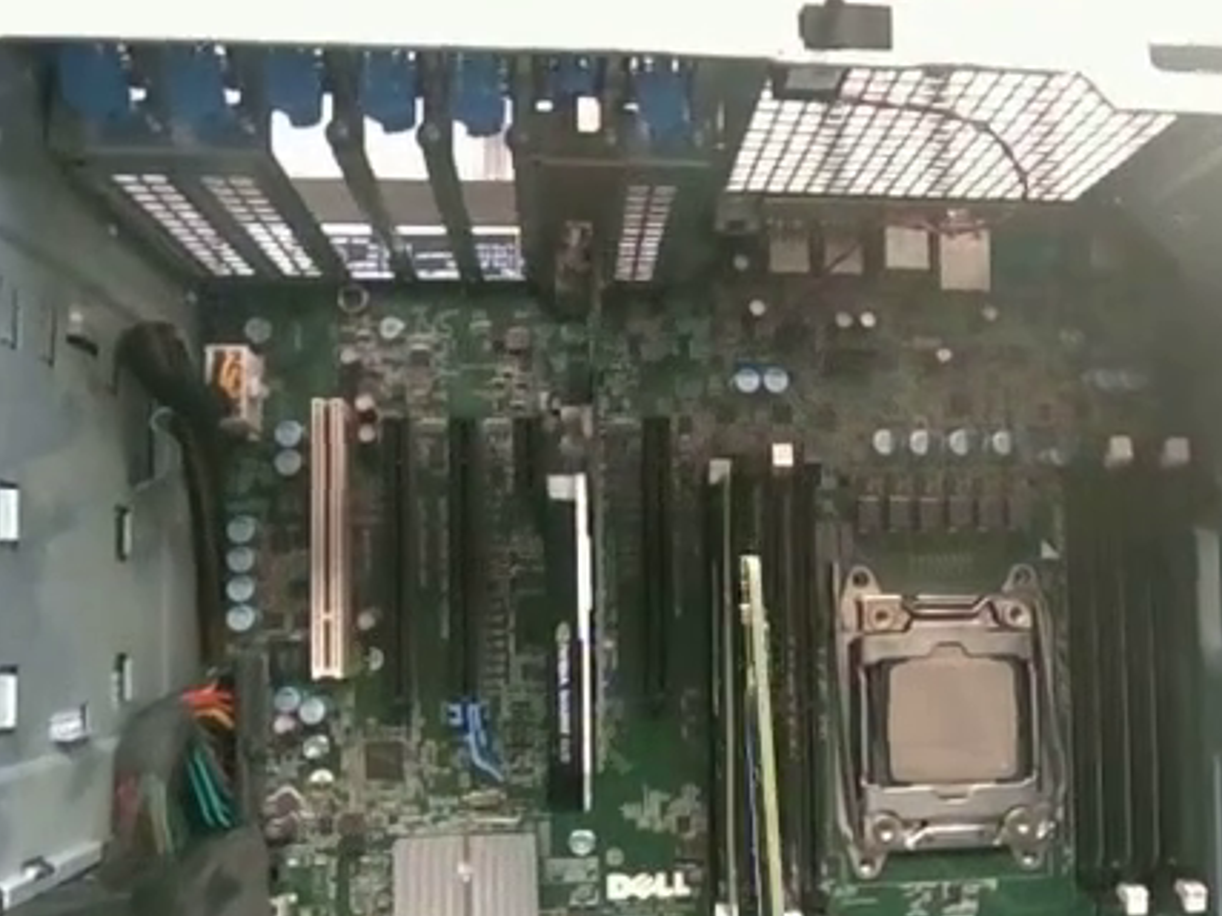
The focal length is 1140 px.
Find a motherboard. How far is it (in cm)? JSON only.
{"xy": [502, 499], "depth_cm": 36.5}
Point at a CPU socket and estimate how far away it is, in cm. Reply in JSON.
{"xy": [948, 762], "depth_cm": 37.2}
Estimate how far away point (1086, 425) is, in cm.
39.1
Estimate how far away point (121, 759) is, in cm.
28.5
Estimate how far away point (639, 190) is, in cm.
28.4
